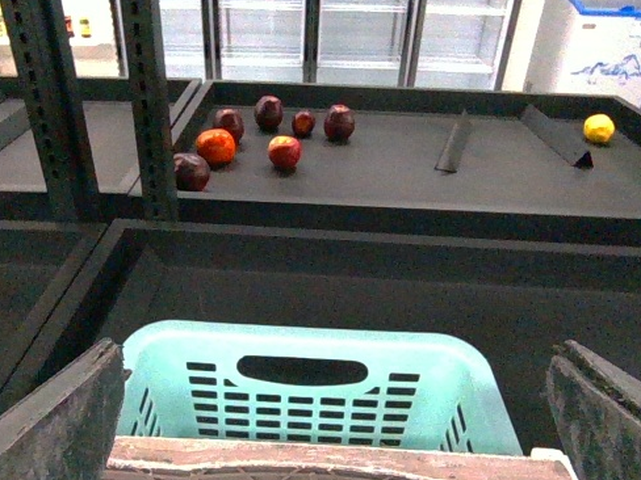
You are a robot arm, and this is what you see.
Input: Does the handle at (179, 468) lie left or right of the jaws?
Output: Left
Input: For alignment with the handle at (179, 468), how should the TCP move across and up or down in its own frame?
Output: 5.3 cm to the left, 11.9 cm down
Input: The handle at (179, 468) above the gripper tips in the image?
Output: No
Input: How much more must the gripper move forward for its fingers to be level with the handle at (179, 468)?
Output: Approximately 6.5 cm
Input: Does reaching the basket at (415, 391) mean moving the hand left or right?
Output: Right
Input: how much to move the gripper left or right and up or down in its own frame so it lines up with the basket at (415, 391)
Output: 10.5 cm to the right, 26.9 cm down
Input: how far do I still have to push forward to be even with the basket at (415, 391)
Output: Approximately 25.6 cm
